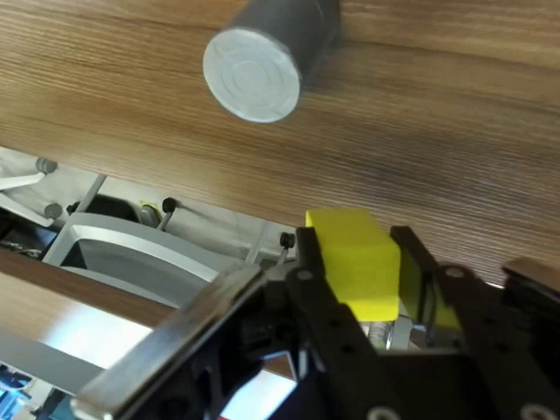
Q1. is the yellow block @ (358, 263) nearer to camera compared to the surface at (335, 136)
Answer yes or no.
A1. yes

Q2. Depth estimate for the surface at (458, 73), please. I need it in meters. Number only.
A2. 0.201

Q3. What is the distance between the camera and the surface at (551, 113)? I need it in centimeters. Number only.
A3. 19.9

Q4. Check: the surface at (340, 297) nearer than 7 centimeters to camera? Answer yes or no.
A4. no

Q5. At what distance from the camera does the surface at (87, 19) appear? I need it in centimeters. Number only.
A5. 25.5

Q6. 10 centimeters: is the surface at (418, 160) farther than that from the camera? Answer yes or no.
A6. yes

